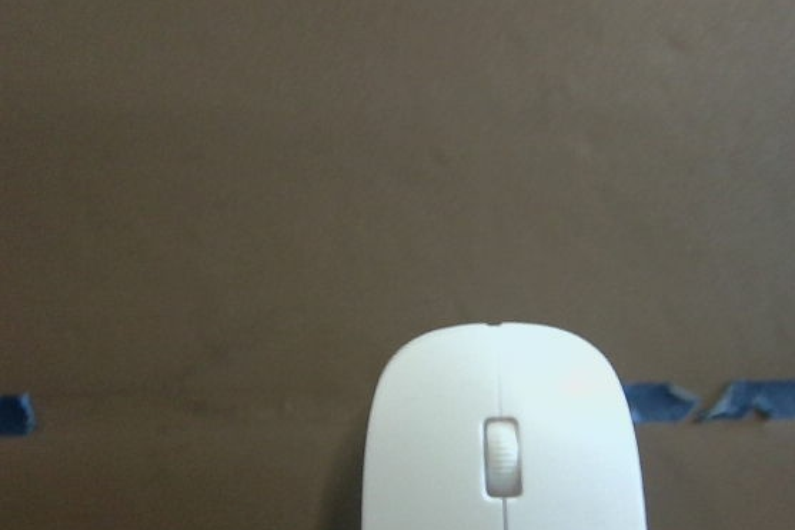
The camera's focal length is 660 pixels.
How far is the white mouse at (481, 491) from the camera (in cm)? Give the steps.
True size ≈ 4.8 cm
Opposite edges: (363, 491), (641, 491)
Apparent size = 641 - 363 = 278 px
Depth = focal length · true size / apparent size = 660 · 4.8 / 278 = 11.4 cm
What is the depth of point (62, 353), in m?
0.16
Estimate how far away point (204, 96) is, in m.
0.17
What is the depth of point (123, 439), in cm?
16.2
